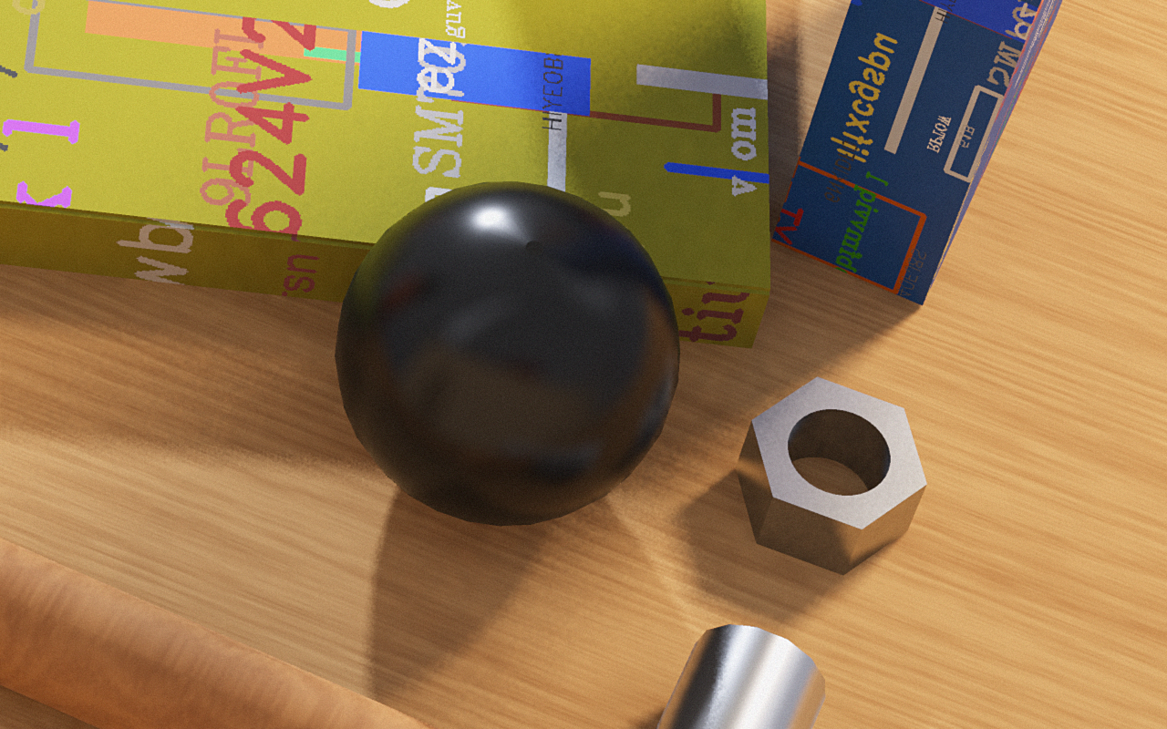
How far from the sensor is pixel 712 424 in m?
0.811

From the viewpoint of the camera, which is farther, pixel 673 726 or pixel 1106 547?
pixel 1106 547

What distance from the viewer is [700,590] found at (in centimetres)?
78.6

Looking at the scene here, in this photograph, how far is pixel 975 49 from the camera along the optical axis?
776 mm

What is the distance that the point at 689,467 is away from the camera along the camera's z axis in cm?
80.3

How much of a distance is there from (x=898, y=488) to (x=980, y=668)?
3.9 cm

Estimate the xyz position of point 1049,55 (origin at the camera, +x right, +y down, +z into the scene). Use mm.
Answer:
(104, -69, 887)

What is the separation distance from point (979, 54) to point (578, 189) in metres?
0.091

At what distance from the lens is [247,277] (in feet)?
2.648

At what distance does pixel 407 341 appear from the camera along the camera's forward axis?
74.3 cm

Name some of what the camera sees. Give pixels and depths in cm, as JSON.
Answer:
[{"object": "nut", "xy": [846, 441], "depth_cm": 80.4}]

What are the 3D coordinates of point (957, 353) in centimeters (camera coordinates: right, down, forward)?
(7.8, -0.2, 83.2)

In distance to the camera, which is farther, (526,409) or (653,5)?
(653,5)

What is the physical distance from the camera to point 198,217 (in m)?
0.795

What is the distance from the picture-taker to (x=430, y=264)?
0.745 m

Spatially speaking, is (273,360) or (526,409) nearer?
(526,409)

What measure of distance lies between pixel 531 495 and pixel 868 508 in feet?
0.240

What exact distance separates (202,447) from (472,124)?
91mm
